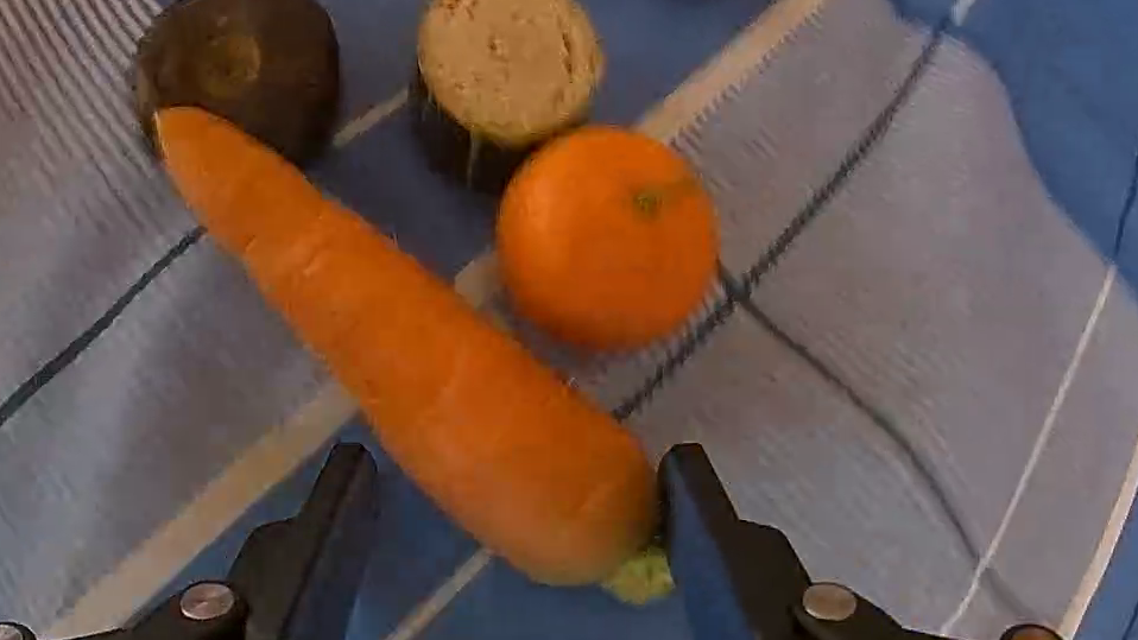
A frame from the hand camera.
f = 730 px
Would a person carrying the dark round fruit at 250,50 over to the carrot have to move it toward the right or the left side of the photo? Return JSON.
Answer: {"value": "right"}
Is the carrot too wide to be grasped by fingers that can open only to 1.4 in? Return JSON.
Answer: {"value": false}
